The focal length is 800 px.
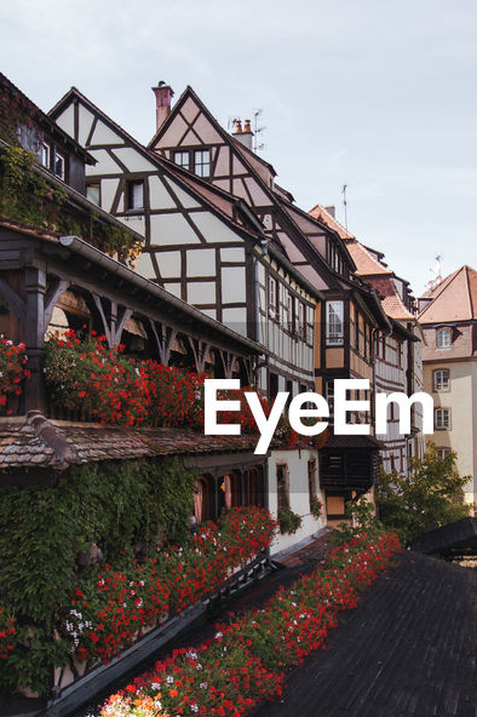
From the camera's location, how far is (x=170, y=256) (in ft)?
68.1

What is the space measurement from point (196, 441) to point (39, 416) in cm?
475

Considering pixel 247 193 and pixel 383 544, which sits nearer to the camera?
pixel 383 544

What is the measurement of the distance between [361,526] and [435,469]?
875cm

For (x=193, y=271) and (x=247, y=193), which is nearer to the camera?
(x=193, y=271)

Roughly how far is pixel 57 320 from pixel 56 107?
1132 centimetres

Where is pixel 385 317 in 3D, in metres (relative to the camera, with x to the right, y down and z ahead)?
(6.06, -1.63, 32.47)

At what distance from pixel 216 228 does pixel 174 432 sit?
843 cm

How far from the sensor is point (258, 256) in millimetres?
20138

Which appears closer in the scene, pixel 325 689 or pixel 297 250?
pixel 325 689

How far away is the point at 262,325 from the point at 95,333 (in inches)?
310

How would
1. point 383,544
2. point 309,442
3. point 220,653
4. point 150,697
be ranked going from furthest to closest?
point 309,442
point 383,544
point 220,653
point 150,697

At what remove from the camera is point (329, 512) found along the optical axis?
93.3 ft

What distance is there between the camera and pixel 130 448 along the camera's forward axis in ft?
34.4

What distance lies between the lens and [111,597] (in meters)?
9.53

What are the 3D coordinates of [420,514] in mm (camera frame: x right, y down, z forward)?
(6983, 5959, 29769)

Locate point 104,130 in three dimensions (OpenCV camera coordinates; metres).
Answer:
(-3.41, -5.87, 21.48)

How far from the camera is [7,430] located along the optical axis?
901 centimetres

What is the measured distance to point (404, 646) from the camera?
12301 mm

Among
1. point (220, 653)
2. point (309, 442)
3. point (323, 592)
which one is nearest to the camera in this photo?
point (220, 653)

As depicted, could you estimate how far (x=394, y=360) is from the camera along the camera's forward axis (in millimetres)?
38760

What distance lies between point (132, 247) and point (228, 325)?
2.93 m

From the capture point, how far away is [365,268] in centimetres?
3834
